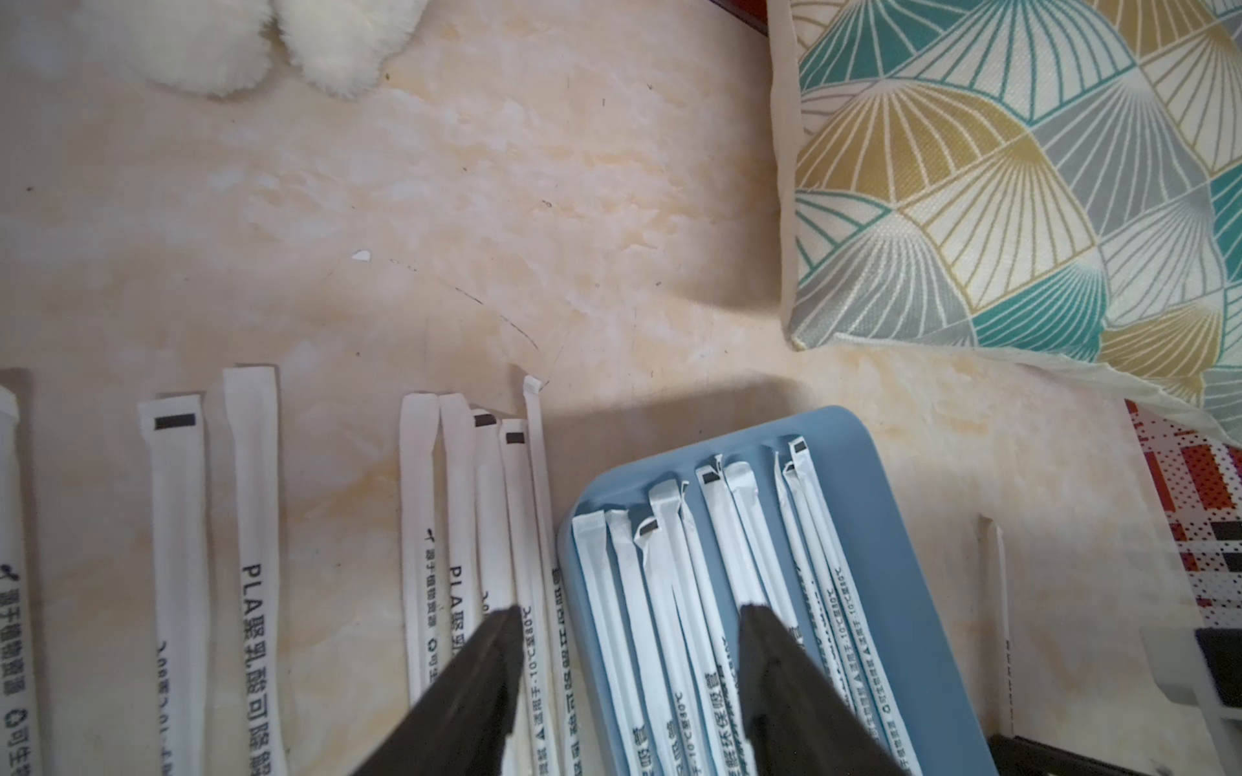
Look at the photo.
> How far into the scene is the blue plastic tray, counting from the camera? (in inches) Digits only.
9.7
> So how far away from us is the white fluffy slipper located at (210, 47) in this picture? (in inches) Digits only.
6.4
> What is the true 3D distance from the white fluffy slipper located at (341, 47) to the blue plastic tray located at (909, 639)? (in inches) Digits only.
16.0
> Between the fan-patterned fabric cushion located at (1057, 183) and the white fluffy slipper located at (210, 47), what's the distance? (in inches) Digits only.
14.2
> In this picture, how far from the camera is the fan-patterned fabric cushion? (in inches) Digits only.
8.1
